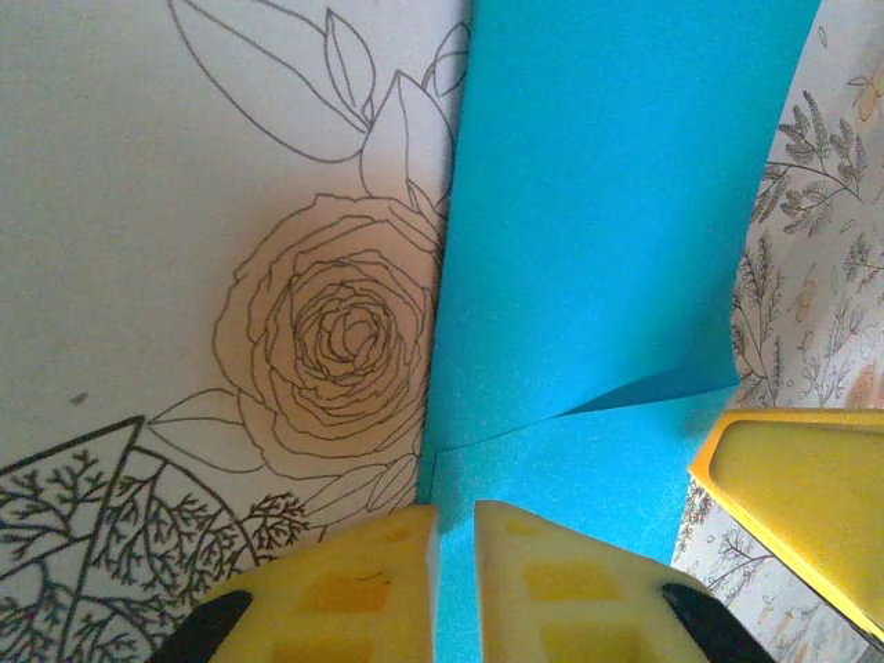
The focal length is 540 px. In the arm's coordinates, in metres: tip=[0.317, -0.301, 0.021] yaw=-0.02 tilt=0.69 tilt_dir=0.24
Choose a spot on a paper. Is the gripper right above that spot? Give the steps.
Paper: pixel (225, 173)
Going straight down, the gripper lands at: (445, 520)
Gap right in the picture ≈ -0.030 m
Gap up in the picture ≈ 0.059 m
Picture right, in the arm's axes = (cos(yaw), sin(yaw)) = (cos(-0.02), sin(-0.02)) = (1.000, -0.020)
Picture up, in the arm's axes = (-sin(yaw), cos(yaw)) = (0.020, 1.000)
Move = gap right × picture right + gap up × picture up = -0.030 × (1.000, -0.020) + 0.059 × (0.020, 1.000) = (-0.029, 0.060) m
New position = tip + move = (0.317, -0.301) + (-0.029, 0.060) = (0.288, -0.241) m
Length of the move = √((-0.029)² + 0.060²) = 0.067 m
Lined up (within 0.02 m)? 0.067 ≥ 0.02, so no
